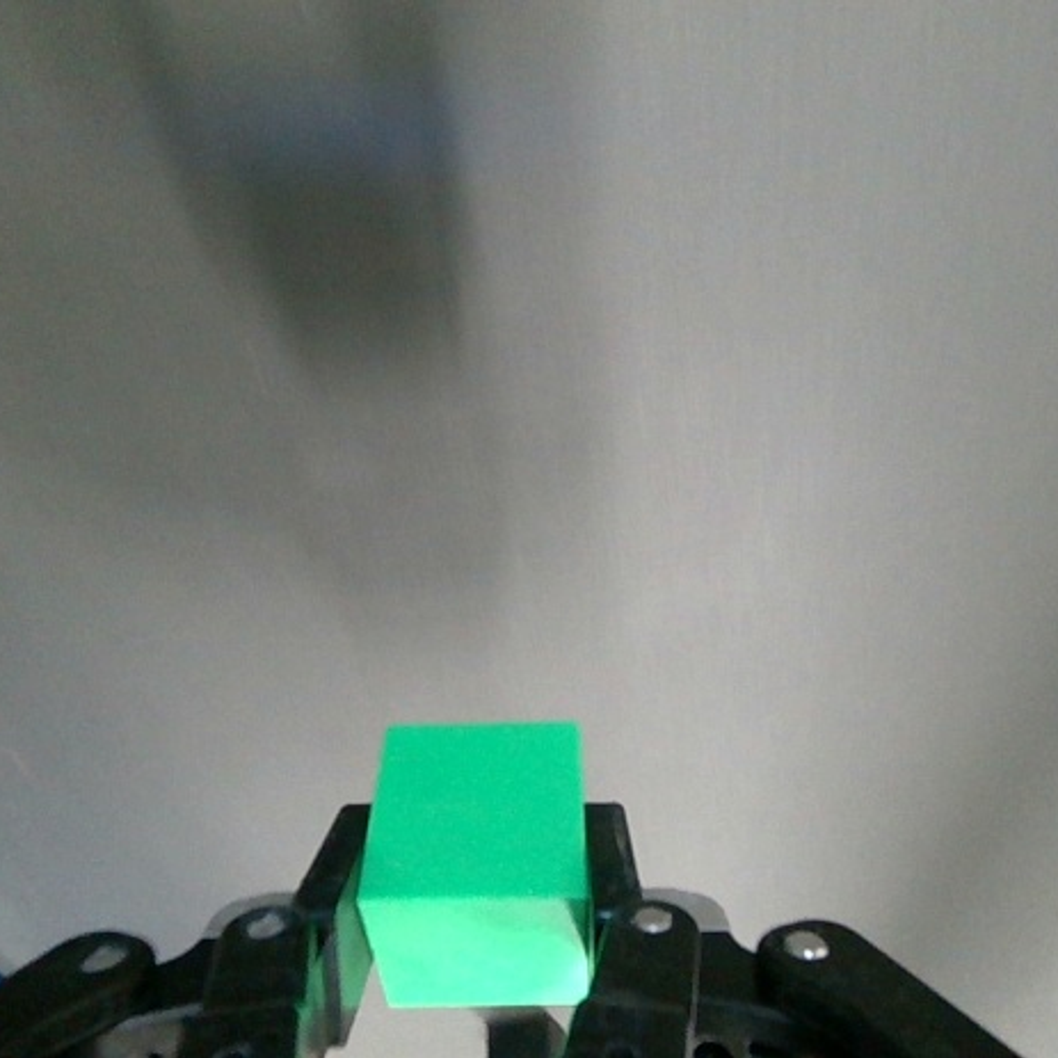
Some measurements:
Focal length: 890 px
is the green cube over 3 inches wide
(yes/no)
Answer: no
